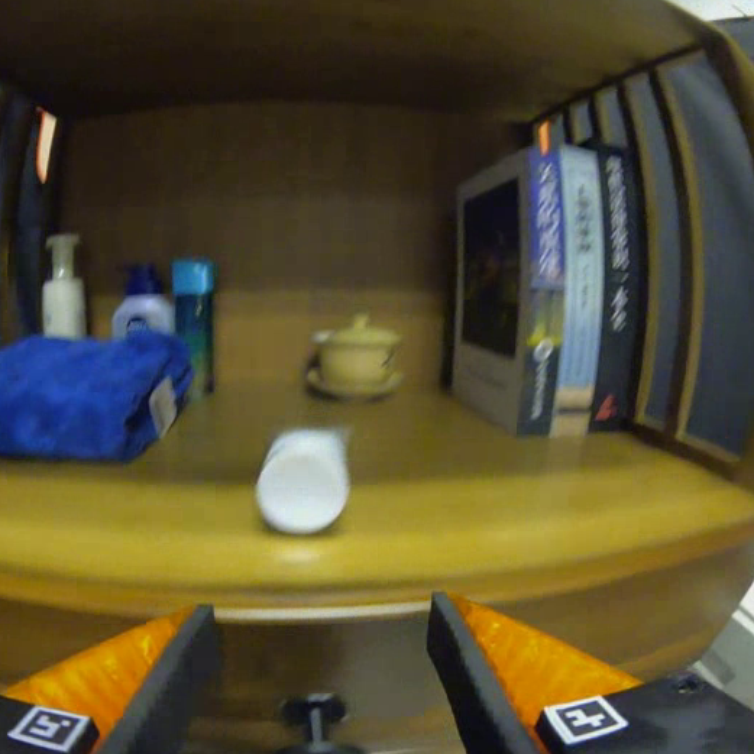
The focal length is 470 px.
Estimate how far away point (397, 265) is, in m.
0.491
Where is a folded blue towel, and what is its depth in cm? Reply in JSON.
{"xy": [55, 397], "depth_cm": 25.8}
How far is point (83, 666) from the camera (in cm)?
9.5
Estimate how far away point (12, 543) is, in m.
0.176
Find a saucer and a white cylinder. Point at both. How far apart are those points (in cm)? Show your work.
Saucer: at (355, 392), depth ≈ 42.9 cm
White cylinder: at (301, 478), depth ≈ 19.4 cm
Gap in the image plane ≈ 6.9 cm
Depth gap = 42.9 − 19.4 = 23.5 cm
Total distance = √(gap in the image plane² + depth gap²) = √(6.9² + 23.5²) = 24.5 cm
